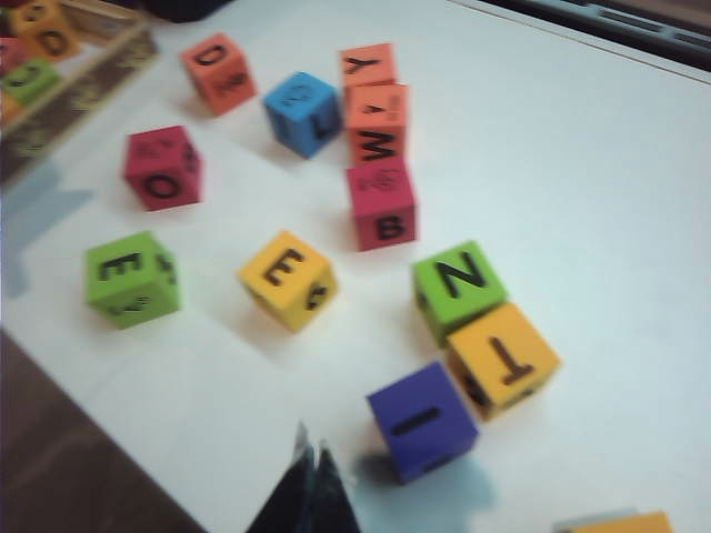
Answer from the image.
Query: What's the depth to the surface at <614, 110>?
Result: about 471 millimetres
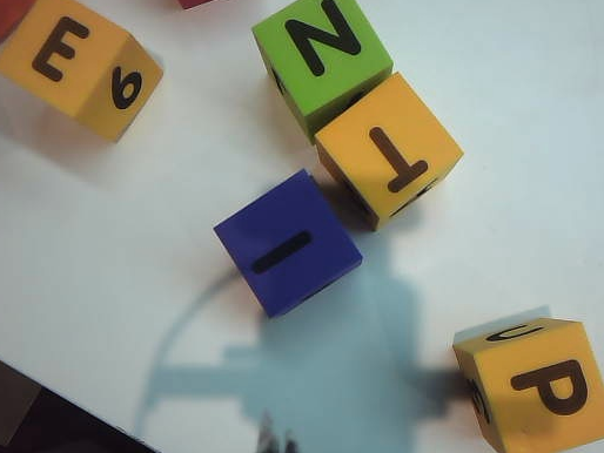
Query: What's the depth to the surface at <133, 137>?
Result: about 312 millimetres
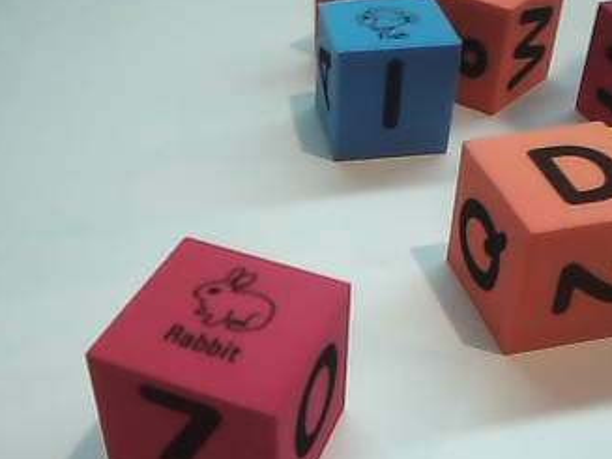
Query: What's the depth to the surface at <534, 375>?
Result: about 266 millimetres
